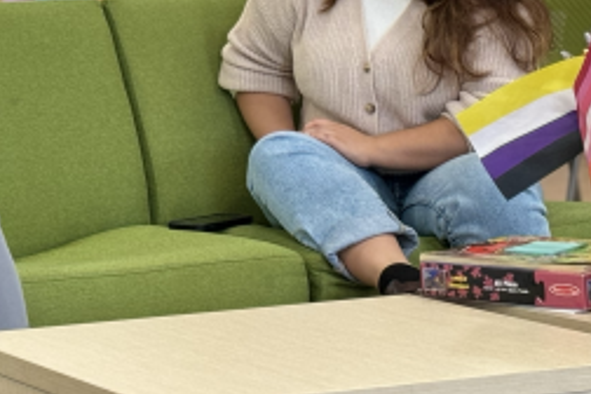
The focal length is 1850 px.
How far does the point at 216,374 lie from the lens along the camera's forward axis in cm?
170

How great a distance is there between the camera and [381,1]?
3.18 m

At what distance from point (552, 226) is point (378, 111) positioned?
0.36 meters

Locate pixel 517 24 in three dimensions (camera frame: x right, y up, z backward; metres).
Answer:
(0.37, 0.29, -3.12)

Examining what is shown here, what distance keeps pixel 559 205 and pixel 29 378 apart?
170 centimetres

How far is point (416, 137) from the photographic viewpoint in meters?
3.05

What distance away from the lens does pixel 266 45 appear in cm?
325

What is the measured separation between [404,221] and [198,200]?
395 mm

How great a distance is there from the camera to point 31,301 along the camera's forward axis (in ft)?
8.79

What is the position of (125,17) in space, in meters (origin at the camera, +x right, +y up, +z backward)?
(-0.31, 0.33, -3.34)

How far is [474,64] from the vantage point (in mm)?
3073

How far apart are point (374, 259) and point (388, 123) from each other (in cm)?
40

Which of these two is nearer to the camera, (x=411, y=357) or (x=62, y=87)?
(x=411, y=357)

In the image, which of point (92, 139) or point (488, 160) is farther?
point (92, 139)

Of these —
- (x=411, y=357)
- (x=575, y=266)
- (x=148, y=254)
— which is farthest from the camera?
(x=148, y=254)

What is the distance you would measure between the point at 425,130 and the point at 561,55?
1.02 feet

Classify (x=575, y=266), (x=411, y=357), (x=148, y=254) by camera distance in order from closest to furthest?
(x=411, y=357) → (x=575, y=266) → (x=148, y=254)

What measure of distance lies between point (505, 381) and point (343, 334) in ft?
0.90

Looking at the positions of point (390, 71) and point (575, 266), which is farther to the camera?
point (390, 71)

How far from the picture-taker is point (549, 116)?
229cm

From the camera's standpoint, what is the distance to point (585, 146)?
2250mm

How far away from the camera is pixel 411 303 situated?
2.15 m

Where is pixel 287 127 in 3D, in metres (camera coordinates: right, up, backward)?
(-0.01, 0.12, -3.21)
